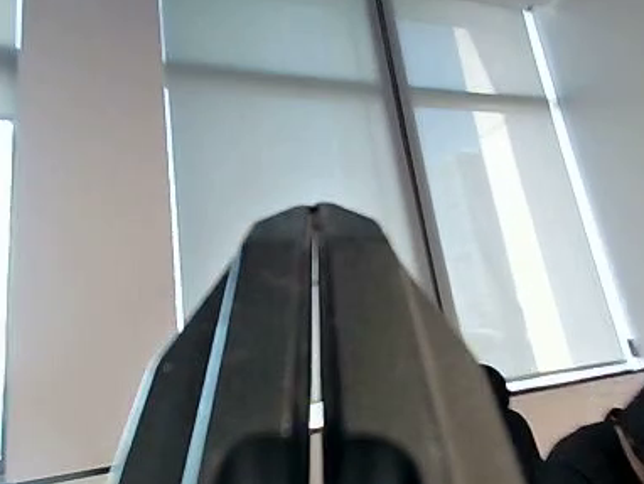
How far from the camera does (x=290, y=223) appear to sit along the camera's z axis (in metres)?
0.081

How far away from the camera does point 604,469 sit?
91.5 cm

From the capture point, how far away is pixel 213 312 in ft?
0.218

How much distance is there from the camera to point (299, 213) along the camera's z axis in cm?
8.4

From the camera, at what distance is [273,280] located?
2.71 inches

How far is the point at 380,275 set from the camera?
69 mm

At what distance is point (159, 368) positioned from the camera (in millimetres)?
62

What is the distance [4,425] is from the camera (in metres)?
1.360
